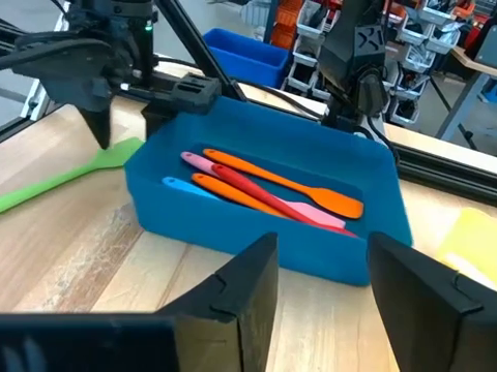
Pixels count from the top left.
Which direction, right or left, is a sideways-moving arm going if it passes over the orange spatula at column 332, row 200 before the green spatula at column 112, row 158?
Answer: Left
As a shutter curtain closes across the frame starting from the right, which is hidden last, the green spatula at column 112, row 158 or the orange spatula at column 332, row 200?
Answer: The green spatula
